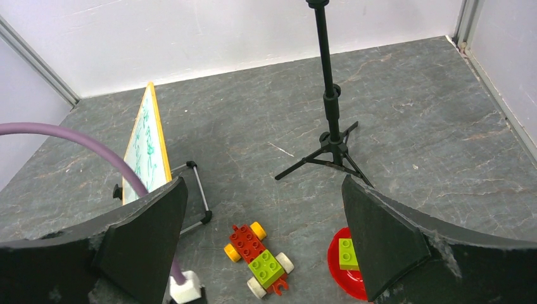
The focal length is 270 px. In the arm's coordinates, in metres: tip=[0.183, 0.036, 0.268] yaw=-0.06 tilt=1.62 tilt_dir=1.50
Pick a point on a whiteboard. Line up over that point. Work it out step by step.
Whiteboard: pixel (146, 155)
Going straight down, the gripper lands: below the image
Offset right in the image ≈ -0.229 m
Offset up in the image ≈ 0.189 m
Image right, in the arm's axes = (cos(yaw), sin(yaw)) = (cos(-0.06), sin(-0.06)) = (0.998, -0.060)
Image up, in the arm's axes = (-sin(yaw), cos(yaw)) = (0.060, 0.998)
Move = offset right × image right + offset up × image up = -0.229 × (0.998, -0.060) + 0.189 × (0.060, 0.998) = (-0.217, 0.202) m
Target = tip + move = (0.183, 0.036) + (-0.217, 0.202) = (-0.034, 0.238) m
Distance to move = √((-0.217)² + 0.202²) = 0.296 m
Lined up to begin with (within 0.02 m)? 0.296 ≥ 0.02, so no
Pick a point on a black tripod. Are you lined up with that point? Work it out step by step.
Black tripod: pixel (332, 139)
Going straight down, the gripper lands: below the image
Offset right in the image ≈ 0.050 m
Offset up in the image ≈ 0.199 m
Image right, in the arm's axes = (cos(yaw), sin(yaw)) = (cos(-0.06), sin(-0.06)) = (0.998, -0.060)
Image up, in the arm's axes = (-sin(yaw), cos(yaw)) = (0.060, 0.998)
Move = offset right × image right + offset up × image up = 0.050 × (0.998, -0.060) + 0.199 × (0.060, 0.998) = (0.062, 0.196) m
Target = tip + move = (0.183, 0.036) + (0.062, 0.196) = (0.245, 0.232) m
Distance to move = √(0.062² + 0.196²) = 0.206 m
Lined up (within 0.02 m)? 0.206 ≥ 0.02, so no
